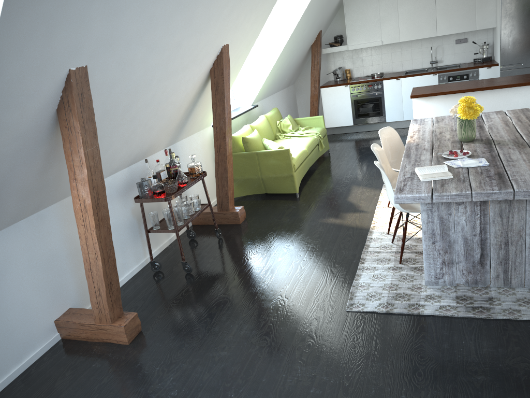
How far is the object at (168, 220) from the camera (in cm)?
408.9
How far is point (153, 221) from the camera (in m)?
4.107
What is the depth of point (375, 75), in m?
8.329
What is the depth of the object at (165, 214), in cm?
417.8
